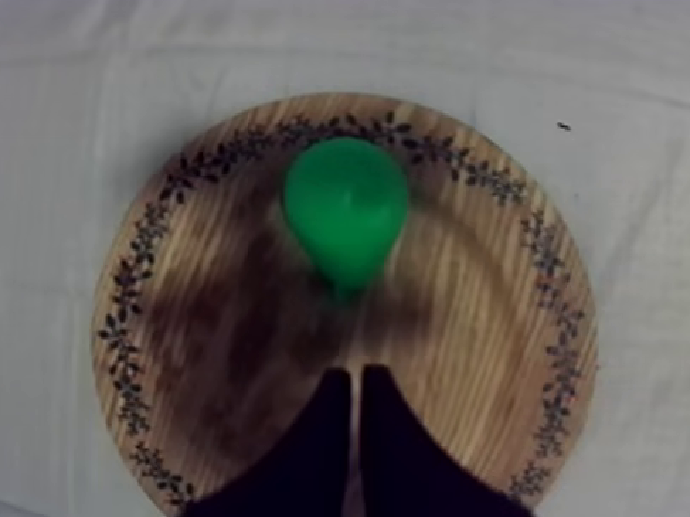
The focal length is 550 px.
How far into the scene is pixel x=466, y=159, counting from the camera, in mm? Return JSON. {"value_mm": 307}
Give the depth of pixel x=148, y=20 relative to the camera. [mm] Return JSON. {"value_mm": 326}
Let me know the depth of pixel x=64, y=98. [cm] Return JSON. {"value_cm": 32.8}
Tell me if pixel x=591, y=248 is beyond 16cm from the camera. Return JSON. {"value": true}
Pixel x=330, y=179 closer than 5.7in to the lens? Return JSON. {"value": false}
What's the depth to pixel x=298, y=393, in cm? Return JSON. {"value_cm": 31.9}
